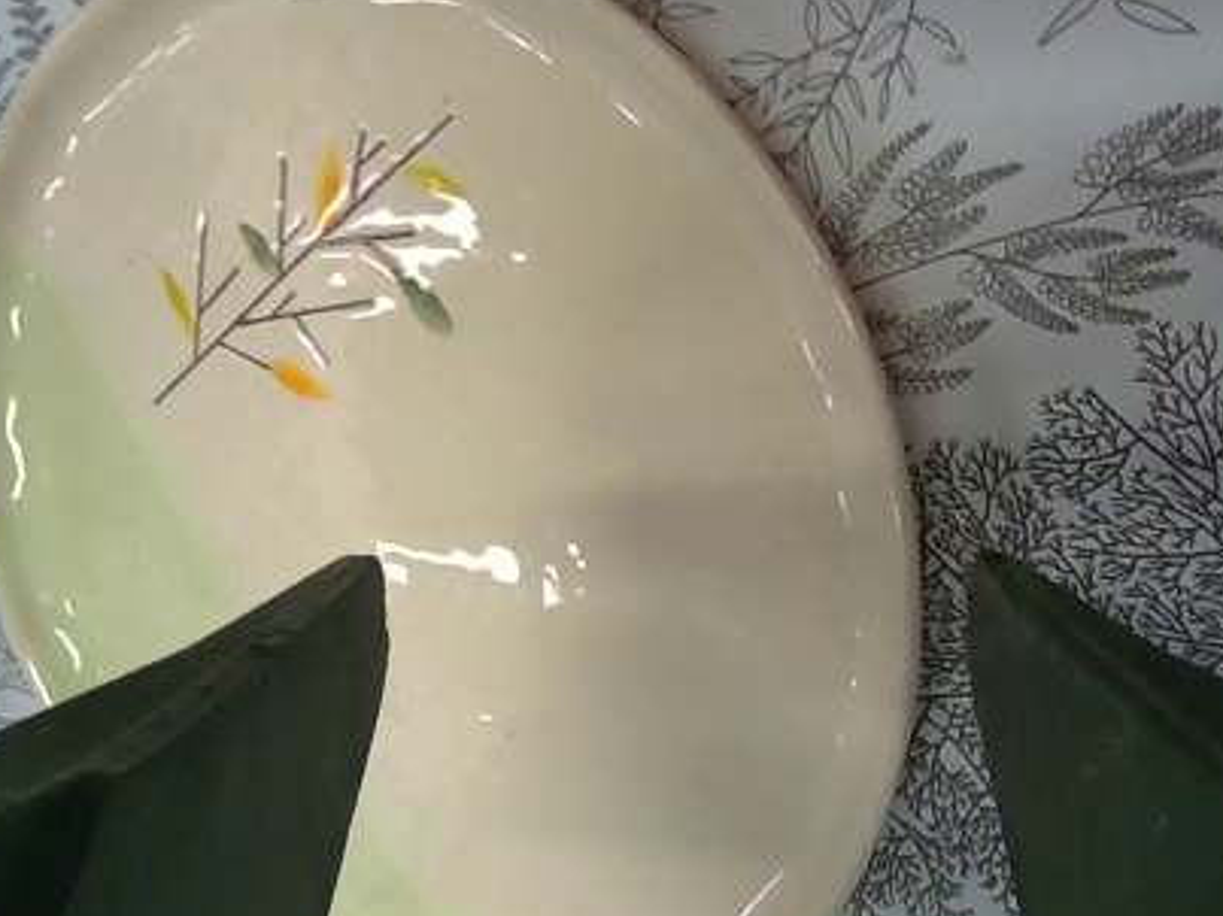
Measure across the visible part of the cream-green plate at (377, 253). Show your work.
Physical size ~ 20.2 cm
Edge pixels: (59, 39), (840, 904)
Size in the image = sqrt((840 - 59)**2 + (904 - 39)**2) = 1165 px
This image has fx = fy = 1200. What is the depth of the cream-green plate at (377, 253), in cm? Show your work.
Depth = focal length * physical size / size in the image = 1200 * 20.2 / 1165 = 20.8 cm
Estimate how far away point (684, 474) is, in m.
0.19
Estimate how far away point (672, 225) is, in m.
0.17
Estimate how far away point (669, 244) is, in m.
0.17
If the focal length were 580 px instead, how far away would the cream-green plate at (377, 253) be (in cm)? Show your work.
Depth = focal length * physical size / size in the image = 580 * 20.2 / 1165 = 10.1 cm
